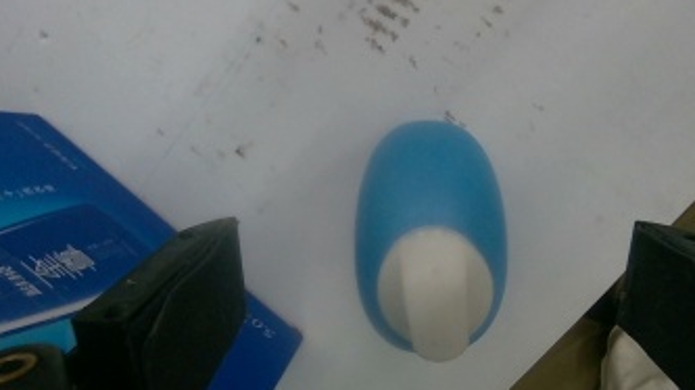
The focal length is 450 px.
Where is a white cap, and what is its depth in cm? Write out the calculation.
Pixel: (433, 280)
Endpoints: (392, 247), (475, 330)
Size in pixels = √((475 - 392)² + (330 - 247)²) = 117 px
Real size ≈ 3.3 cm
Depth = focal length × real size / size in pixels = 450 × 3.3 / 117 = 12.7 cm
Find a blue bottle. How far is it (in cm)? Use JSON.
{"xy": [430, 224], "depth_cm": 13.9}
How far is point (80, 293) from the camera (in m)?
0.216
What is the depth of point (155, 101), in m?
0.311
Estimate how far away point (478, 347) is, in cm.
32.8
